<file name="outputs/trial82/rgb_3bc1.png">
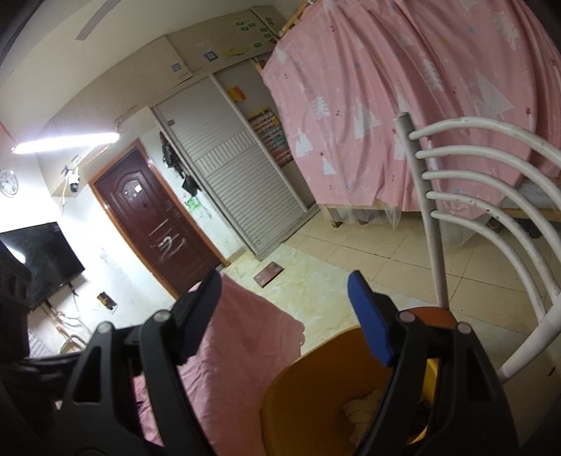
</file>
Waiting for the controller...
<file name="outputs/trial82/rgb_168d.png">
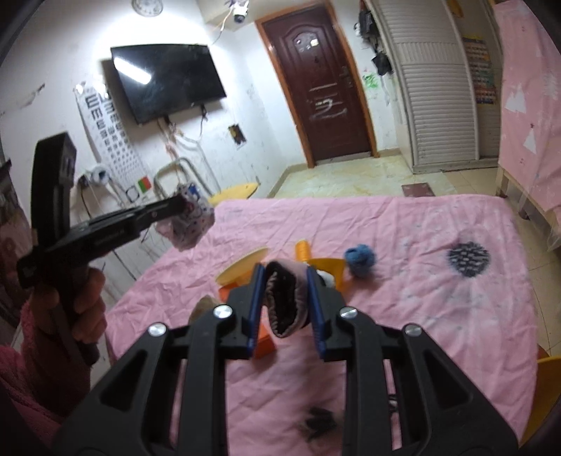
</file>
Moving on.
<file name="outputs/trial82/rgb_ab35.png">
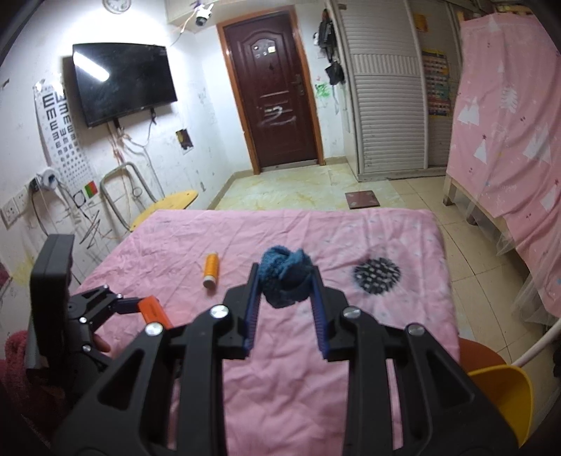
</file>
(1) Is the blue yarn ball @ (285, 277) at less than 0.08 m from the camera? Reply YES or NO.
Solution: NO
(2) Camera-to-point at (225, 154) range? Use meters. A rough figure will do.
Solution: 2.6
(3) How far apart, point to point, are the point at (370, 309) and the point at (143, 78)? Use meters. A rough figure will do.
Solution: 1.7
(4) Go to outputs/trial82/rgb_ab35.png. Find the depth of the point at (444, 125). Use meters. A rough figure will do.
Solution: 1.6
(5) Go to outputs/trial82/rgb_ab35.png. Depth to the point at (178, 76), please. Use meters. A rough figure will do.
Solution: 1.5
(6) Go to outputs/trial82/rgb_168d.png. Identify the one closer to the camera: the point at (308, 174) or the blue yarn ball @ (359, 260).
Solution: blue yarn ball @ (359, 260)
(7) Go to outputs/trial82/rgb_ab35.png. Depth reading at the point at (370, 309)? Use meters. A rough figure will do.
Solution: 0.2
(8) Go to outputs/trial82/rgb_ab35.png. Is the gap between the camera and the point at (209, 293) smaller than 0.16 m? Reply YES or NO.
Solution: NO
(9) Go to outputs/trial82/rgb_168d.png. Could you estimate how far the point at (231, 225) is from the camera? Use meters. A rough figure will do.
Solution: 0.4
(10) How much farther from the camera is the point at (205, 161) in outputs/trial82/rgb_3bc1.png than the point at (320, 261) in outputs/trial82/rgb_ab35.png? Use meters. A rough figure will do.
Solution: 1.7
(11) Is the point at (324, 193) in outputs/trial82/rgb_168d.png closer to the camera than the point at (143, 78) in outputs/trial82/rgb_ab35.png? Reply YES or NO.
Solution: NO
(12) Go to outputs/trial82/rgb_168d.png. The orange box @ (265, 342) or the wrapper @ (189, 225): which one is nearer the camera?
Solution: orange box
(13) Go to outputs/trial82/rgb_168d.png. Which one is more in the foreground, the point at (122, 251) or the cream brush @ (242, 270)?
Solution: cream brush @ (242, 270)
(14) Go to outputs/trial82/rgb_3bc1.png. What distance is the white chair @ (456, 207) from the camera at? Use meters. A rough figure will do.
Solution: 0.8
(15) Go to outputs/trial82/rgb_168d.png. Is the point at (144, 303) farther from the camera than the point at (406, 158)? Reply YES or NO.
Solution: NO
